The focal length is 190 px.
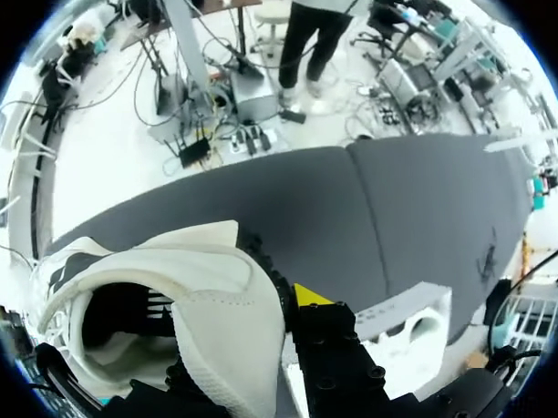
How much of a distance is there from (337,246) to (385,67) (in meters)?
1.831

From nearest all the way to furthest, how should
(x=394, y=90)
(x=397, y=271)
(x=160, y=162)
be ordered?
(x=397, y=271), (x=160, y=162), (x=394, y=90)

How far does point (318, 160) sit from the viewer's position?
388 millimetres

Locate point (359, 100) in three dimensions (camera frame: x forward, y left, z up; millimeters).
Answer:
(1303, -662, 896)

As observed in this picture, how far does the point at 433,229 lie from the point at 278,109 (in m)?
1.031

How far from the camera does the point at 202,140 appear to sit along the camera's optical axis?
3.414 ft

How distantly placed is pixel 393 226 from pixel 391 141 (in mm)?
216

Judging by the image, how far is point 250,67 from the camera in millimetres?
834

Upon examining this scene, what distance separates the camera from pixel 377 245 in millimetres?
368

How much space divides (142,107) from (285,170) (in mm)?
1691

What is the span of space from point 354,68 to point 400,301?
1.925 meters

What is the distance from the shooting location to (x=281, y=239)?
361 millimetres

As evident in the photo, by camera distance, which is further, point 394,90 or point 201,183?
point 394,90

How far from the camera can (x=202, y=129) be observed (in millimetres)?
1032

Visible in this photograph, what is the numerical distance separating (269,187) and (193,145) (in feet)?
2.924

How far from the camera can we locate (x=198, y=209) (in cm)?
36.2

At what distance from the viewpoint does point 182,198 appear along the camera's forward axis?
0.363 m

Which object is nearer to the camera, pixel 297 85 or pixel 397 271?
pixel 397 271

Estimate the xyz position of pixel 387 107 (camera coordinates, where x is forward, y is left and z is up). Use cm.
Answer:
(129.7, -93.7, 88.6)

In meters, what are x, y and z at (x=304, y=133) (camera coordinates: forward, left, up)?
(1.222, -0.175, 0.511)

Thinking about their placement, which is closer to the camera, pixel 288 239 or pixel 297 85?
pixel 288 239

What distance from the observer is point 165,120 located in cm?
83.4

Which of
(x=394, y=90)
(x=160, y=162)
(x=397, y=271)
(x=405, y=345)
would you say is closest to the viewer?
(x=405, y=345)
